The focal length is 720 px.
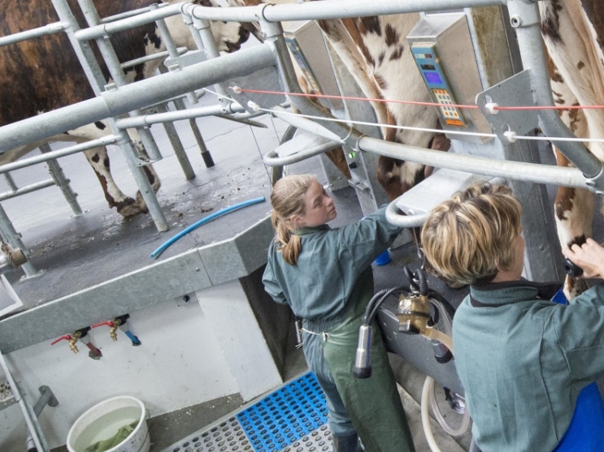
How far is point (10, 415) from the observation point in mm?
4482

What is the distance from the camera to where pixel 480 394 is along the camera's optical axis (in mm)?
1794

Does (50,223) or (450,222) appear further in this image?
(50,223)

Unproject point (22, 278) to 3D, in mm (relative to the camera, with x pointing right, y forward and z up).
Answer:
(-1663, 4902, -323)

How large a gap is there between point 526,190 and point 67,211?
4.56 metres

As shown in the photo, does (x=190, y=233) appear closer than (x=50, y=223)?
Yes

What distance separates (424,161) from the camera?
2.12 meters

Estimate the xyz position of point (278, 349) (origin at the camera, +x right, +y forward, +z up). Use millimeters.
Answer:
(-108, 4507, -750)

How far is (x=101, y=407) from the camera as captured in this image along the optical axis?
442 centimetres

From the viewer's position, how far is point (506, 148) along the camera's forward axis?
225cm

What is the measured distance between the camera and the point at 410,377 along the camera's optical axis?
380cm

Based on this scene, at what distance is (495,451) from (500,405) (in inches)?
6.5

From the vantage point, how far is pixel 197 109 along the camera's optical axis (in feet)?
11.0

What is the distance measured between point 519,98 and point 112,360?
3157 millimetres

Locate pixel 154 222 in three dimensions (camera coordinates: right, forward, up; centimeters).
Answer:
(-92, 508, 3)

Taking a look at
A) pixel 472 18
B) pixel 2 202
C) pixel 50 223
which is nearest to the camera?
pixel 472 18

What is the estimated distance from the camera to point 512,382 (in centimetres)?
170

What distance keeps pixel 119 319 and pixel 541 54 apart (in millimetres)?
3289

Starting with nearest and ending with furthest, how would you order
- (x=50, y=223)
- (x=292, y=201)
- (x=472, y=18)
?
(x=472, y=18), (x=292, y=201), (x=50, y=223)

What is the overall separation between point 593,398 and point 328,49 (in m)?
2.42

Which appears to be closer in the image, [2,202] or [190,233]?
[190,233]

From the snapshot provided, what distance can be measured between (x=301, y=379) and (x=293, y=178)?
1.79 metres

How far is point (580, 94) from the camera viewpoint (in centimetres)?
234
